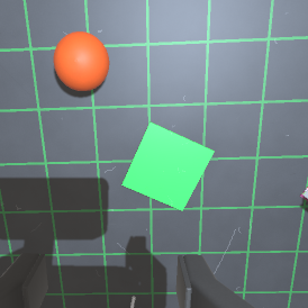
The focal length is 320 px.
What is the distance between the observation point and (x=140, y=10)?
249 millimetres

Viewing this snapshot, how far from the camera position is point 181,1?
0.249 meters

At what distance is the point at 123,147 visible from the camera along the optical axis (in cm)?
27.0

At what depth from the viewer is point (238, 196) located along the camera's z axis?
0.925 ft

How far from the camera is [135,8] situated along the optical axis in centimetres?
24.9

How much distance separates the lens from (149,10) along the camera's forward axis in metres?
0.250

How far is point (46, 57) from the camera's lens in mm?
253

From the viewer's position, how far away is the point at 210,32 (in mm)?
254

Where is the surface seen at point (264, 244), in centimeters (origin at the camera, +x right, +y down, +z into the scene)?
(10.3, 8.6, 29.3)

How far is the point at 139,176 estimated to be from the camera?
0.271 metres
